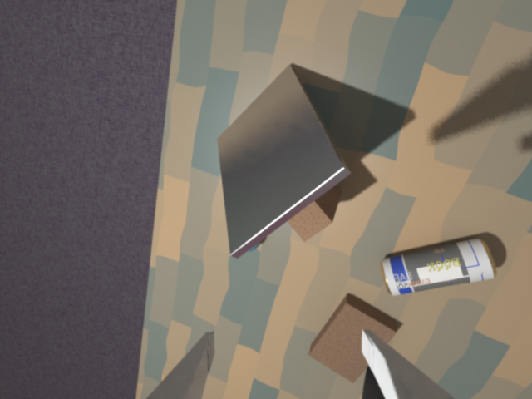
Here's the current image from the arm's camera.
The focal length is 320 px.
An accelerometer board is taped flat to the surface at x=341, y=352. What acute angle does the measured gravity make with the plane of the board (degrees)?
90 degrees

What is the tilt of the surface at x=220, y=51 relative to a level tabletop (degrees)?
0 degrees

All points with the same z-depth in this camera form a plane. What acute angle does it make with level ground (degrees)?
25 degrees

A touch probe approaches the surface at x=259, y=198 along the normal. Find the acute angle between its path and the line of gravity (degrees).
51 degrees

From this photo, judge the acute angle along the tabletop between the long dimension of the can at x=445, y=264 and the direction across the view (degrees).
23 degrees

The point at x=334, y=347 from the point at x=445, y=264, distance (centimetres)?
22.8 centimetres

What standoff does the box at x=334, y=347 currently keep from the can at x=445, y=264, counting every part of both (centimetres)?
5.4 centimetres

